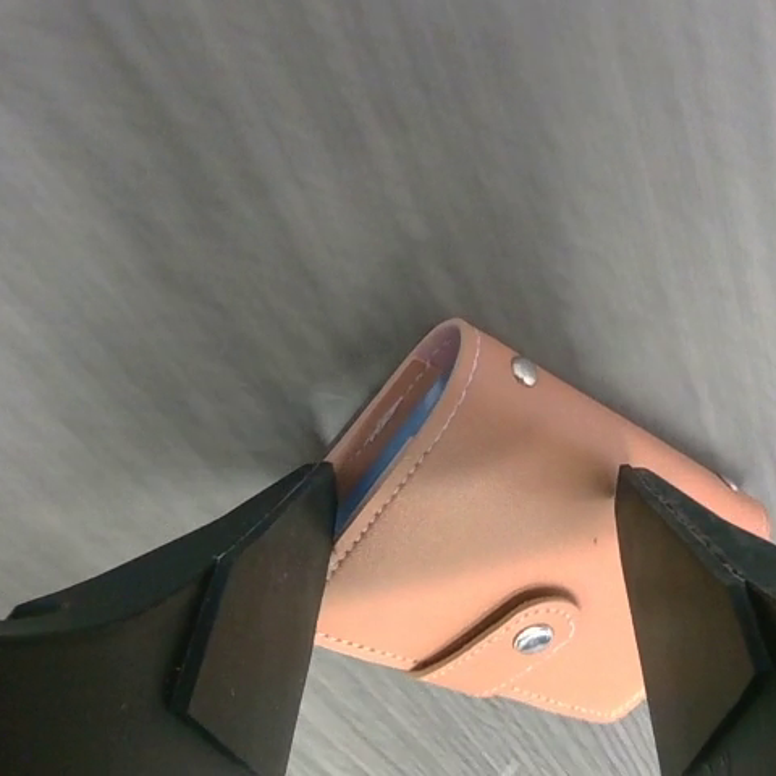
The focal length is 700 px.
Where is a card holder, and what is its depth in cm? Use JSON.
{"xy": [472, 597], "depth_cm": 15.2}
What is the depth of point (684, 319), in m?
0.15
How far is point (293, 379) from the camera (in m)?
0.14
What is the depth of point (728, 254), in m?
0.15
